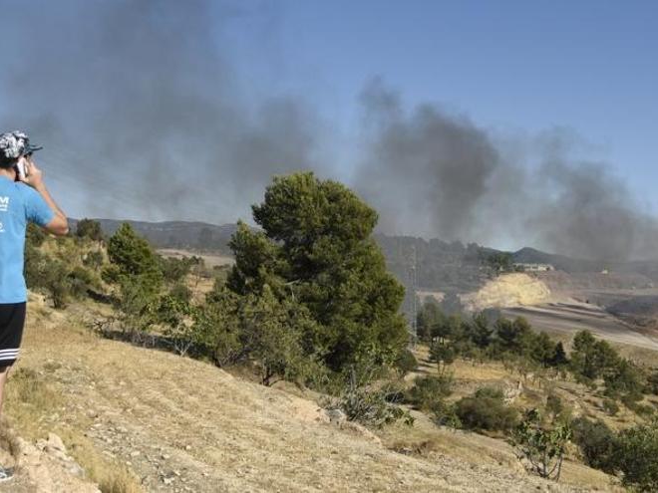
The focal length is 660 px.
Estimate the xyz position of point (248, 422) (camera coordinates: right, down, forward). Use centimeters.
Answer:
(-130, 286, 1063)

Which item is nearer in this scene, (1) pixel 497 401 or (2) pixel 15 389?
(2) pixel 15 389

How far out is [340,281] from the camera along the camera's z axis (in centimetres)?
2432

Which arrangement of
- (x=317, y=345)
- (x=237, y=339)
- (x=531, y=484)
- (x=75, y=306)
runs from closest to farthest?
(x=531, y=484), (x=237, y=339), (x=317, y=345), (x=75, y=306)

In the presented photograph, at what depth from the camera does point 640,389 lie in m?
50.4

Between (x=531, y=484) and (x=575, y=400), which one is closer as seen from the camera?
(x=531, y=484)

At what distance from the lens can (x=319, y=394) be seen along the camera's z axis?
17.9 m

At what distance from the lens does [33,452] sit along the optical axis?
16.0 ft

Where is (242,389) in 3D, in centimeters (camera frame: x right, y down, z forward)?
(-173, 288, 1315)

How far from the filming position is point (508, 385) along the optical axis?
41298 millimetres

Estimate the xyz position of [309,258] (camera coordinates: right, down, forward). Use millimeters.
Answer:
(-740, 455, 24817)

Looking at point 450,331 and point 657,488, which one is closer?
point 657,488

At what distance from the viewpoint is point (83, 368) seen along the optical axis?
39.4ft

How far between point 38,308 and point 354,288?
11.1m

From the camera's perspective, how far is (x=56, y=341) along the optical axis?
47.7 feet

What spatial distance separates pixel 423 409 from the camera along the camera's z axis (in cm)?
3253

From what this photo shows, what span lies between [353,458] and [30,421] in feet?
15.0

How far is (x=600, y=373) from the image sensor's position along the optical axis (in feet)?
185

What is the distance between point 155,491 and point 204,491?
0.53 metres

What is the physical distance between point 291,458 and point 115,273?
30.8 m

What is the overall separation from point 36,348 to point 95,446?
6446 millimetres

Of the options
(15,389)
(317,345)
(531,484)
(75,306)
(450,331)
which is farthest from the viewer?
(450,331)

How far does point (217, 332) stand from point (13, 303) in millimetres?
14501
